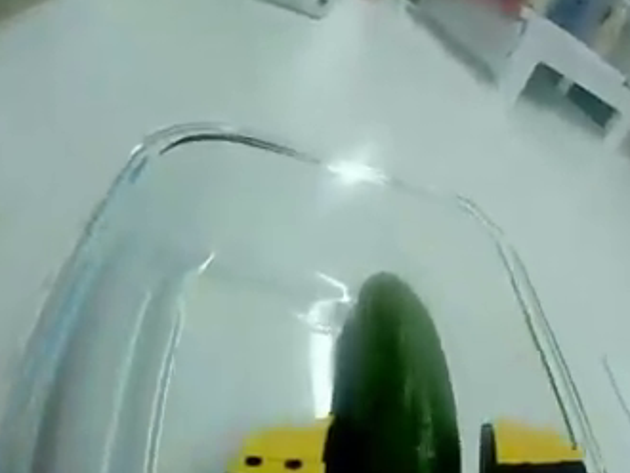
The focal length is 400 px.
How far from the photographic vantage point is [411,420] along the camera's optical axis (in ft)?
0.313

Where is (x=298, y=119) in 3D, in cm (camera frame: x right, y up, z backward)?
(-1.5, 9.2, -31.0)

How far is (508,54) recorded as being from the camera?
67.6 centimetres

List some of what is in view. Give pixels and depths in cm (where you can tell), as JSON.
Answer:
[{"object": "held cucumber", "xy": [394, 439], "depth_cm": 9.1}, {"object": "clear glass dish", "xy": [102, 325]}]

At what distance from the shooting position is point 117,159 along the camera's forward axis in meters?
0.212

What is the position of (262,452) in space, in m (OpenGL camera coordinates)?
(-0.015, -0.053, -0.088)

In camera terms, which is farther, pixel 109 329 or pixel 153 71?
pixel 153 71

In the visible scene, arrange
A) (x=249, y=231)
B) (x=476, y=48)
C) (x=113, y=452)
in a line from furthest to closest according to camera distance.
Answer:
(x=476, y=48) > (x=249, y=231) > (x=113, y=452)

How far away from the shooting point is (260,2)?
59.2cm

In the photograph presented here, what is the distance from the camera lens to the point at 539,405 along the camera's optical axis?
0.165m

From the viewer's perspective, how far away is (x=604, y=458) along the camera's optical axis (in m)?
0.143

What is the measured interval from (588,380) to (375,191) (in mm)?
184

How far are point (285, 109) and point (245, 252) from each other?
0.165 m

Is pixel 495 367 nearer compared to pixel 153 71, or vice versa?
pixel 495 367

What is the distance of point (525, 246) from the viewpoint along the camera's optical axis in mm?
275

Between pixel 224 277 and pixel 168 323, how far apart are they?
0.116ft

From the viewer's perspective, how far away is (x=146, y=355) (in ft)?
0.453

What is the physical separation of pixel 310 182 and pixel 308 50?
0.928 feet
